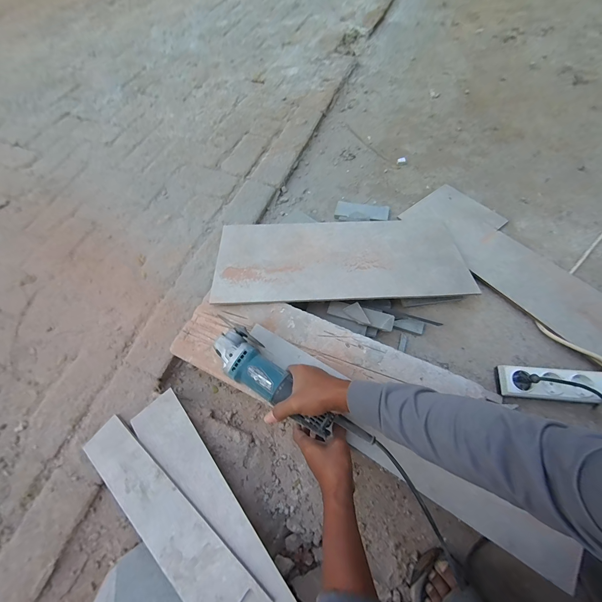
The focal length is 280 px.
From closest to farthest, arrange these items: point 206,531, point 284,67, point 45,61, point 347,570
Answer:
1. point 347,570
2. point 206,531
3. point 284,67
4. point 45,61

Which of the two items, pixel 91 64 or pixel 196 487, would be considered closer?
pixel 196 487

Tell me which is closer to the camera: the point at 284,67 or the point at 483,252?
the point at 483,252

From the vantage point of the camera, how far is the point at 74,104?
114.3 cm

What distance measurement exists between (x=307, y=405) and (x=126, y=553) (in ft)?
1.531

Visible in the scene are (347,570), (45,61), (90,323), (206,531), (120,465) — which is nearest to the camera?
(347,570)

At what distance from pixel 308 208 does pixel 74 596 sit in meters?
0.998

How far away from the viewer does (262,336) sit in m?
0.567

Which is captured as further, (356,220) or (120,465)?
(356,220)

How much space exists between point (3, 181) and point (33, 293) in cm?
53.6

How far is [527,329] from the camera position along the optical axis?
61.9 centimetres

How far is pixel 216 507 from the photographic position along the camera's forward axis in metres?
0.482

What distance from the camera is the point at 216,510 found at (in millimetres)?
480

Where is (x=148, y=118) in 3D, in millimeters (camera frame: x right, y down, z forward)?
(-599, -715, 1081)

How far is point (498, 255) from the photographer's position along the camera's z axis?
690 mm

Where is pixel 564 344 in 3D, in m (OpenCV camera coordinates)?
(0.551, 0.092, 0.576)

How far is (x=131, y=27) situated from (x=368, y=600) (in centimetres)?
235.1

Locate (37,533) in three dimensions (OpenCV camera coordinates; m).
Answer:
(-0.487, 0.428, 0.509)

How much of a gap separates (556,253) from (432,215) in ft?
1.004

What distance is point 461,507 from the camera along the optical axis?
41.4 cm

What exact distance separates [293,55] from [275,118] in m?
0.497

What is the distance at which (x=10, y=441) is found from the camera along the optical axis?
1.887 ft

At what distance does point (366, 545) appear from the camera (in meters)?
0.500
